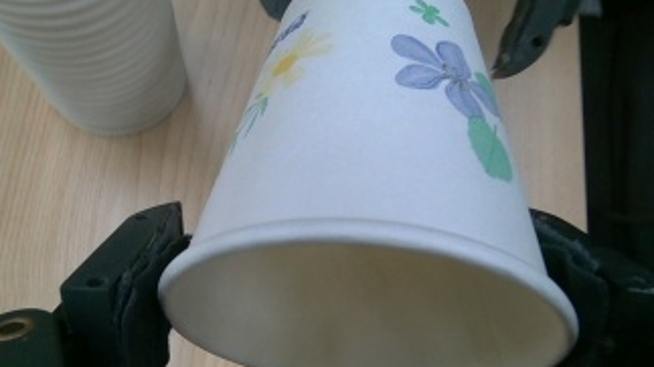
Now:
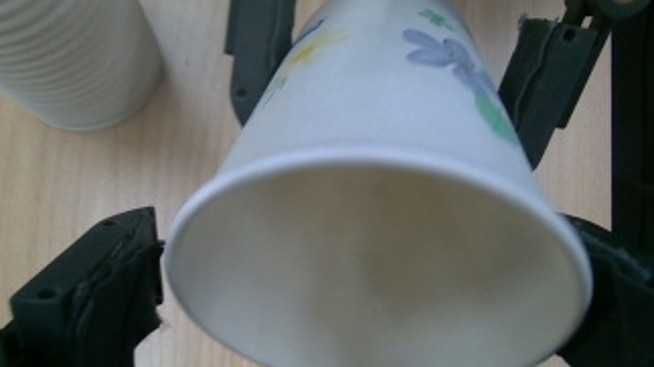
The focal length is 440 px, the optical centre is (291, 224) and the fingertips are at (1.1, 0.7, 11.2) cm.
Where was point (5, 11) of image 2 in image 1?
[75, 6]
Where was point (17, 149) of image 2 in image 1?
[46, 147]
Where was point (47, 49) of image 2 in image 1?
[100, 48]
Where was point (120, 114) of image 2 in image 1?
[146, 122]
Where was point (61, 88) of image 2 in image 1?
[102, 87]
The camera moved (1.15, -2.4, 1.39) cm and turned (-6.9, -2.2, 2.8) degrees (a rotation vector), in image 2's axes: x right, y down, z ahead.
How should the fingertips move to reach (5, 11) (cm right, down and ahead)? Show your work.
Match in image 1: (75, 6)
Lens distortion: small
Corrected for the turn = (75, 6) rotated by (6.9, 2.2, -2.8) degrees = (69, -48)
Parallax in x = 69 - 5 = 64 px
Pixels from centre = 69 - 291 = -222 px
Depth = (focal length * move right - pixels from centre * move ahead) / parallax = (440 * 1.15 - (-222) * 1.39) / 64 = (506 - (-308.58)) / 64 = 814.58 / 64 = 12.7 cm
Right of the camera ≈ -8.4 cm
Down from the camera ≈ -6.2 cm
From the fingertips = (right, down, depth) - fingertips = (-8.4, -6.2, 12.7) - (1.1, 0.7, 11.2) = (-9.5, -6.9, 1.5) cm
If I closed now, would that point be between the fingertips? no
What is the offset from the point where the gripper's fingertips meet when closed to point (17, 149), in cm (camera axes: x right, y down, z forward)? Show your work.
Match in image 1: (46, 147)
Lens distortion: small
Corrected for the turn = (46, 147) rotated by (6.9, 2.2, -2.8) degrees = (57, 105)
Parallax in y = 105 - 149 = -44 px
Pixels from centre = 105 - 224 = -119 px
Depth = (focal length * move down - pixels from centre * move ahead) / parallax = (440 * (-2.4) - (-119) * 1.39) / (-44) = (-1056 - (-165.41)) / (-44) = -890.59 / (-44) = 20.2 cm
Right of the camera ≈ -12.7 cm
Down from the camera ≈ -3.5 cm
From the fingertips = (right, down, depth) - fingertips = (-12.7, -3.5, 20.2) - (1.1, 0.7, 11.2) = (-13.8, -4.2, 9.0) cm
If I closed now, would that point be between the fingertips? no
